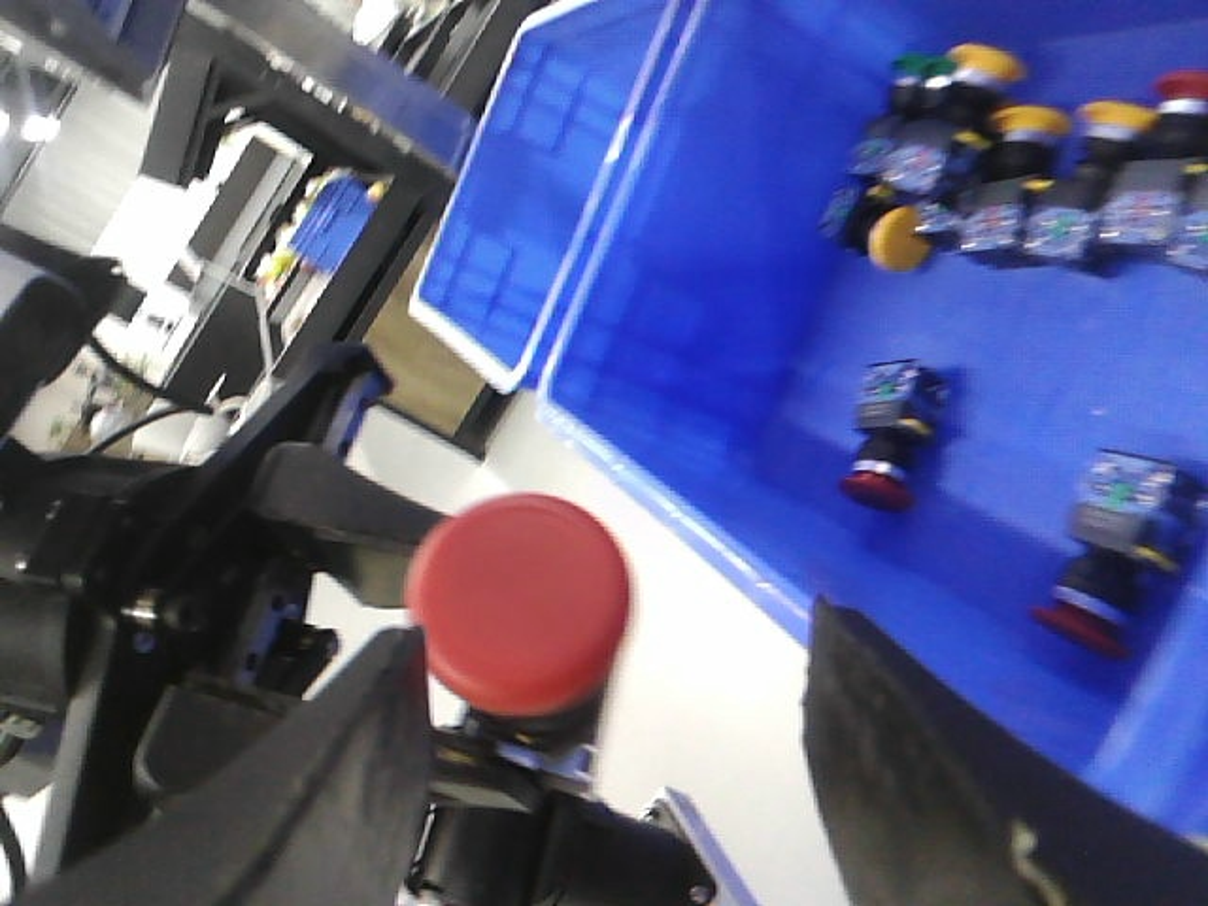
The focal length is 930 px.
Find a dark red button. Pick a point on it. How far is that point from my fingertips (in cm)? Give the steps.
Where the fingertips would meet: pixel (622, 686), depth ≈ 11.7 cm
Dark red button: pixel (518, 584), depth ≈ 15.6 cm
Ahead = object depth − fingertip depth = 15.6 − 11.7 = 3.9 cm
Right of the fingertips ≈ -1.6 cm
Down from the fingertips ≈ -0.6 cm
Distance = √(ahead² + right² + down²) = √(3.9² + (-1.6)² + (-0.6)²) = 4.3 cm
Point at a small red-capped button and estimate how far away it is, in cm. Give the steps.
Position in the image: (871, 489)
Opposite edges: (840, 482), (912, 499)
Size in pixels = √((912 − 840)² + (499 − 482)²) = 74 px
True size ≈ 3.7 cm
Distance from the camera = focal length × true size ÷ size in pixels = 930 × 3.7 ÷ 74 = 46.5 cm
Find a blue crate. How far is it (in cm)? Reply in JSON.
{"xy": [720, 338], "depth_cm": 60.3}
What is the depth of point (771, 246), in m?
0.60
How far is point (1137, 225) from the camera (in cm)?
40.7
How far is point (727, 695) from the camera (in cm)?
63.1
